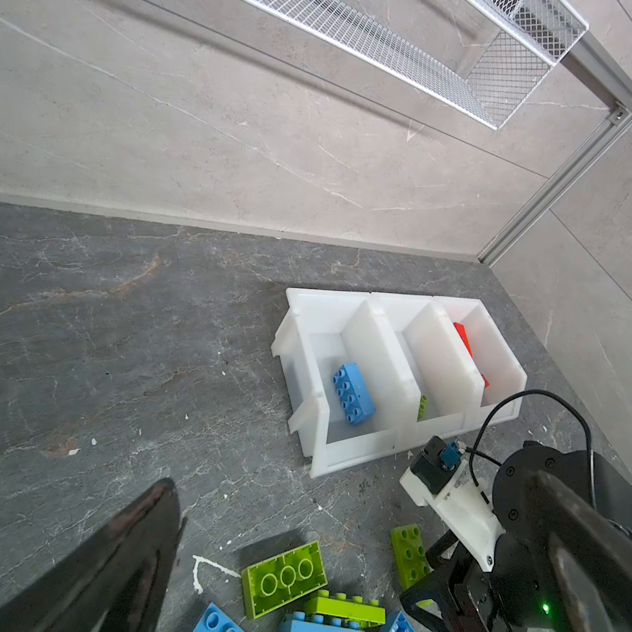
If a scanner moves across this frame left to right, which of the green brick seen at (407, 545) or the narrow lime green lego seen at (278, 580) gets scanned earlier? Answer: the narrow lime green lego
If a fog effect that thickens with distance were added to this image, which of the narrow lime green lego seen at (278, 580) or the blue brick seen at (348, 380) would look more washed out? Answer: the blue brick
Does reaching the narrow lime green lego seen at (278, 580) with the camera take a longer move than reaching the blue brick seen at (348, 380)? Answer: no
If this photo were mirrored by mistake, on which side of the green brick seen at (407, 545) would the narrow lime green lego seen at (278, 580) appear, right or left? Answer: right
